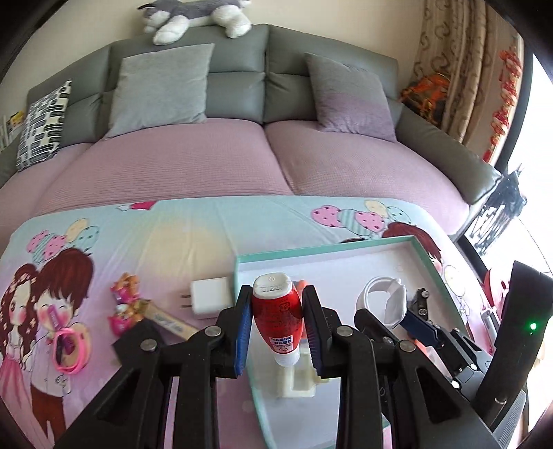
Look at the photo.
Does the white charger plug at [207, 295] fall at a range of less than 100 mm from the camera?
no

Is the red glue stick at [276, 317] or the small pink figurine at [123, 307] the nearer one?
the red glue stick

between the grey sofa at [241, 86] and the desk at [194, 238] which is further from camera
the grey sofa

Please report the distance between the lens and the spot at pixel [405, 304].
161 mm

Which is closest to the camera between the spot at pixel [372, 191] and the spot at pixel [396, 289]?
the spot at pixel [396, 289]

